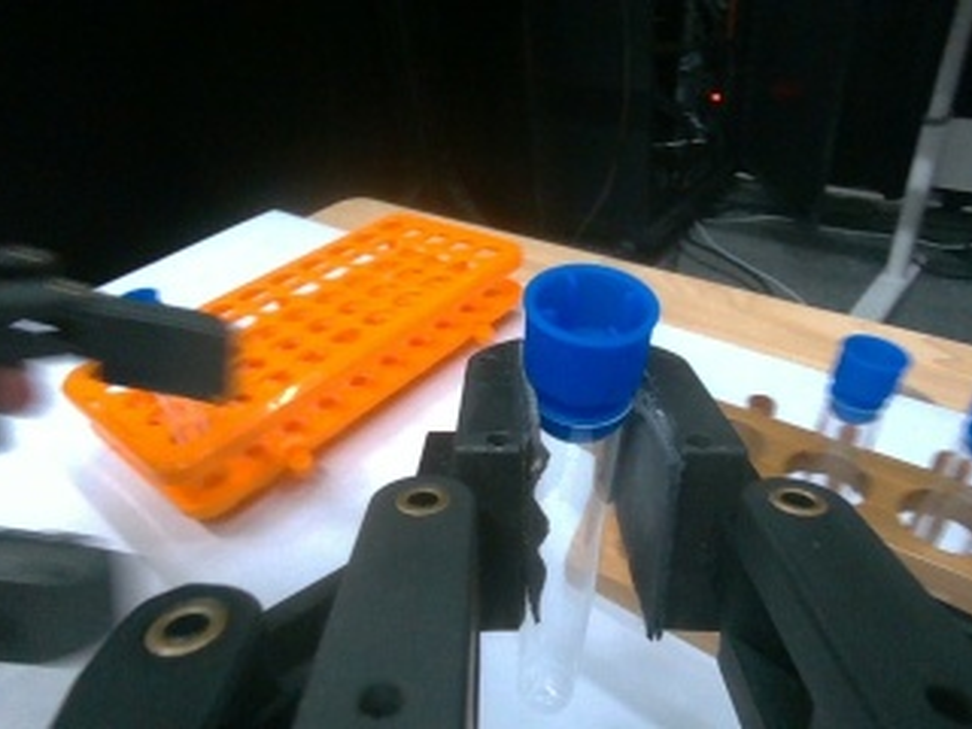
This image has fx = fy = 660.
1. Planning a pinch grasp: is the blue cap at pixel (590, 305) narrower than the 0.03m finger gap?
yes
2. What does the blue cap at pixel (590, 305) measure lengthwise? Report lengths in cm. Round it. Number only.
2
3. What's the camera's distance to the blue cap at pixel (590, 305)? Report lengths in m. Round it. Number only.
0.08
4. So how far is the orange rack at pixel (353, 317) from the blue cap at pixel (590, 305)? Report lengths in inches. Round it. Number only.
12
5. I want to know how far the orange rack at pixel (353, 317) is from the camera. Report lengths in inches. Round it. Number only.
14
